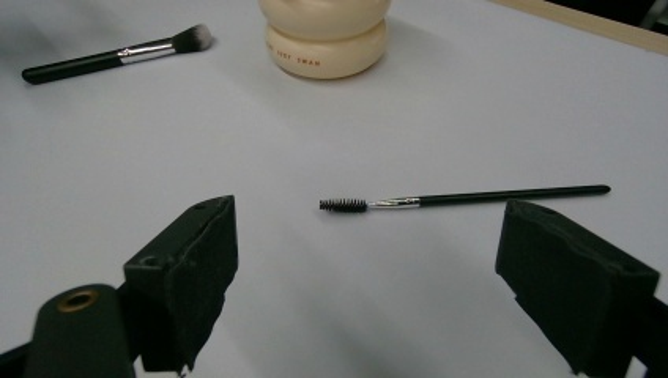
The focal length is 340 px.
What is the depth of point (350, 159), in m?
0.222
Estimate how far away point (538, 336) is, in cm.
15.1
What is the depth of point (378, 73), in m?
0.281
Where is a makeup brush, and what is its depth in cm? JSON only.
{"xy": [191, 41], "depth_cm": 30.8}
